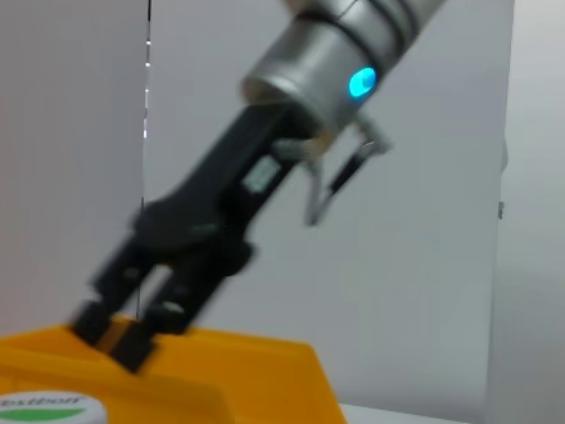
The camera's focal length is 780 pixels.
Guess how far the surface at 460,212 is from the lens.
839 mm
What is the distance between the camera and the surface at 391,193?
855 mm
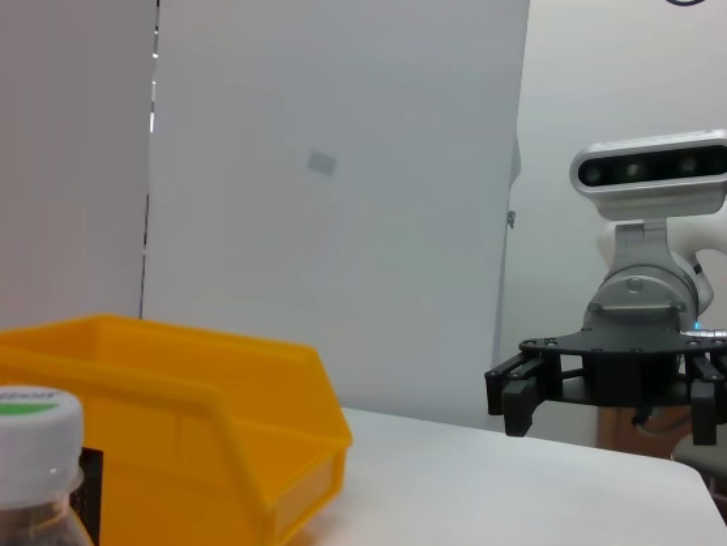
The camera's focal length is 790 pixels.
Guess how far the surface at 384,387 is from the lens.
884 mm
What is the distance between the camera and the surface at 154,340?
597 mm
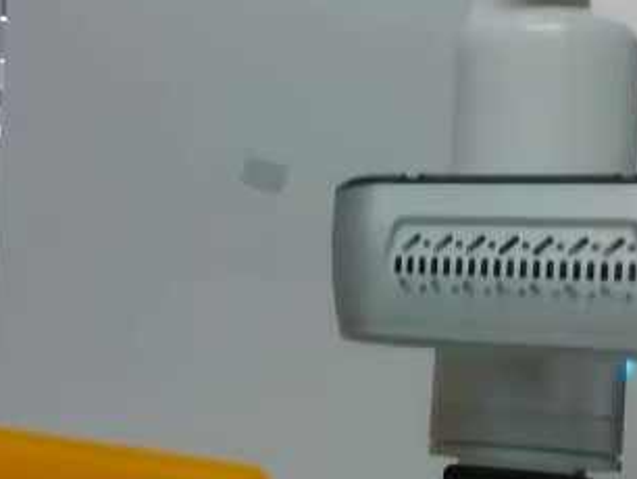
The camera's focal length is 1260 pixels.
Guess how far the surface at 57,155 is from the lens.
899 mm
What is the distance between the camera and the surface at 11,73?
902 mm
